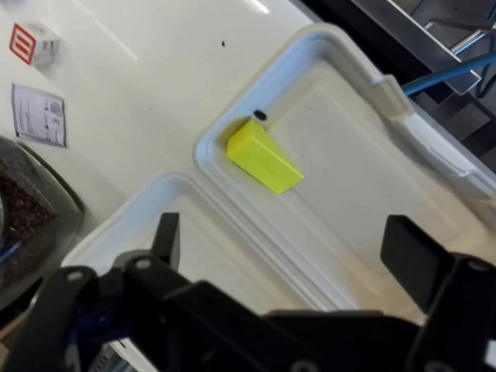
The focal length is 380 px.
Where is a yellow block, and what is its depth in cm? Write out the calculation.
Location: (254, 153)
Opposite edges: (236, 132), (286, 189)
Size in pixels = sqrt((286 - 236)^2 + (189 - 132)^2) = 76 px
Physical size: about 6.4 cm
Depth = focal length * physical size / size in pixels = 380 * 6.4 / 76 = 32.0 cm
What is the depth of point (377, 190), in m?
0.29
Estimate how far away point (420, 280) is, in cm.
13.2
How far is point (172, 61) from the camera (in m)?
0.34
